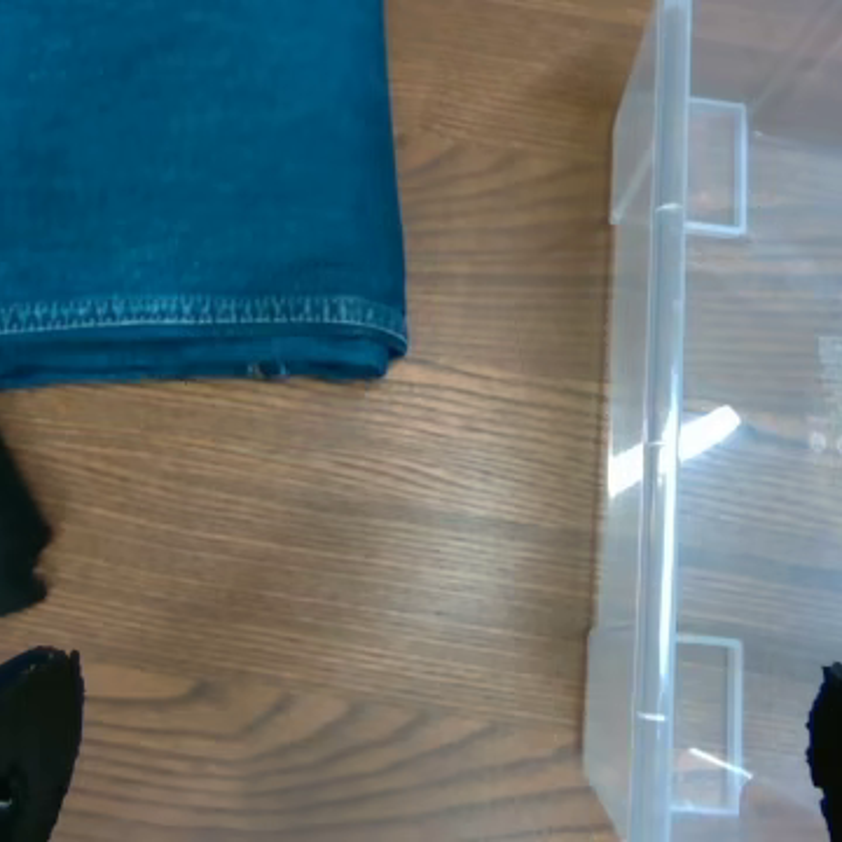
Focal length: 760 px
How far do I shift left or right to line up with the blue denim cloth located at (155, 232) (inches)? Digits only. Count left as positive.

4.7

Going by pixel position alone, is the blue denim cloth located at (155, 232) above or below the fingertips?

above

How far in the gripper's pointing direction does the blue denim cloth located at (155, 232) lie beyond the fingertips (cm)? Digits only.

24.7

